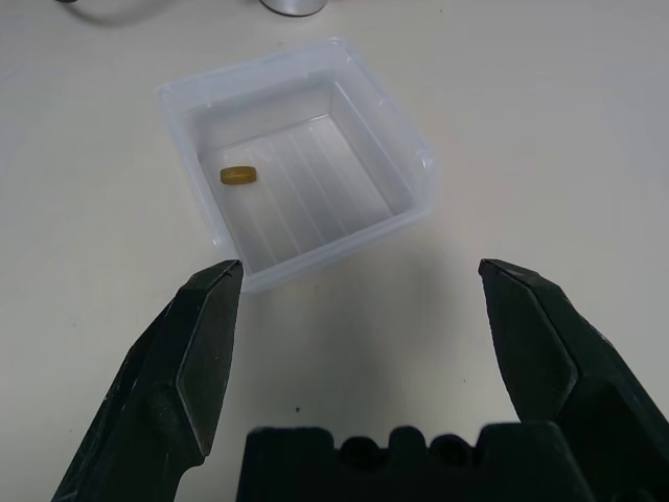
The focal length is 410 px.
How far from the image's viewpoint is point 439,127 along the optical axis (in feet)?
0.814

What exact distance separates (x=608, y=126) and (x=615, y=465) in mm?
252

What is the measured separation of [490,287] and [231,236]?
134mm

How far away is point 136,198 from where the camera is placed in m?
0.221

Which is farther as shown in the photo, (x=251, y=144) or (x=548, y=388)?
(x=251, y=144)

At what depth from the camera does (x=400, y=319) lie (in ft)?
0.627

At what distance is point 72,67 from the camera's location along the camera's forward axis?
0.898 ft

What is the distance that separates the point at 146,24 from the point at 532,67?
27.8 centimetres

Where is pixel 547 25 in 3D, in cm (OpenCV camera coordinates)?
(16.6, -16.9, 30.3)

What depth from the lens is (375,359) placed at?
0.182 metres

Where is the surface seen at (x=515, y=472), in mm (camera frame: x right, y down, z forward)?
(26, 30, 55)

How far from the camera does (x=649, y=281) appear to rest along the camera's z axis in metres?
0.202

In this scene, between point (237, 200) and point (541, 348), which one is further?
point (237, 200)

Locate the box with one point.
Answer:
(414,145)

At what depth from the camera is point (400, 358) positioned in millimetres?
183

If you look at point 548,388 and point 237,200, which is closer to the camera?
point 548,388

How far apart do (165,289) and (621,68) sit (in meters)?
0.329

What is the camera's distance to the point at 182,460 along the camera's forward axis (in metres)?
0.083
